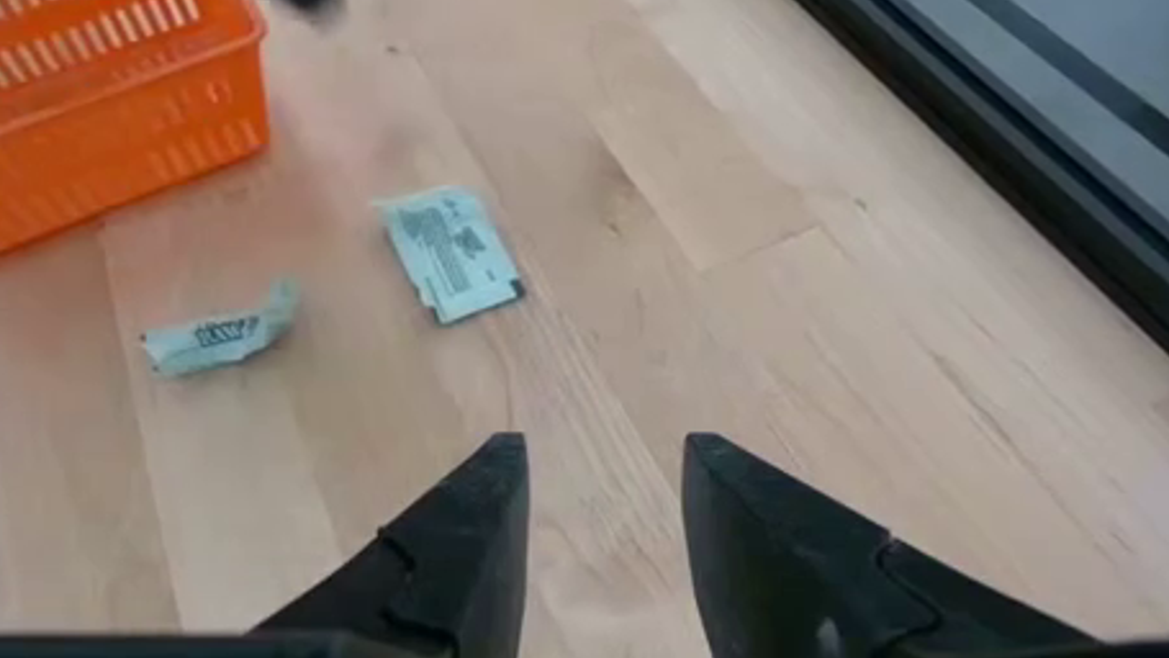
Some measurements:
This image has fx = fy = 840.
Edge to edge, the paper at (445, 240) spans 3.4cm.
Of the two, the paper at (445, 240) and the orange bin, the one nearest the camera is the paper.
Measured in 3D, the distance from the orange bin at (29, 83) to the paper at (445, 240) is 20.3cm.
